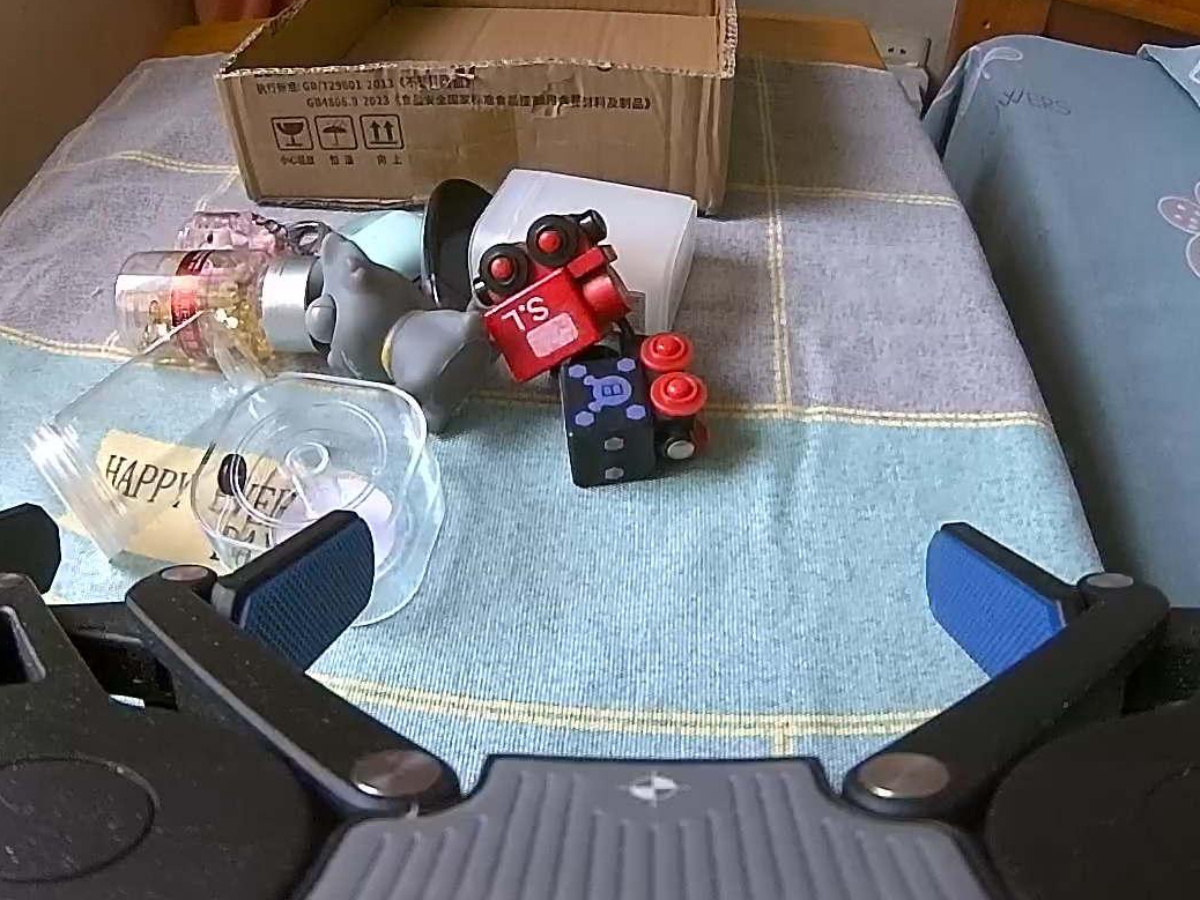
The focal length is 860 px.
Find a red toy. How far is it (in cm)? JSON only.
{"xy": [550, 296], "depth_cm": 30.3}
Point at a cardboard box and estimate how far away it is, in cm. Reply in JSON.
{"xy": [390, 118], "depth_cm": 38.2}
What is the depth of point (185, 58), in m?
0.554
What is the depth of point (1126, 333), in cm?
52.7
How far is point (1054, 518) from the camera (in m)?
0.285
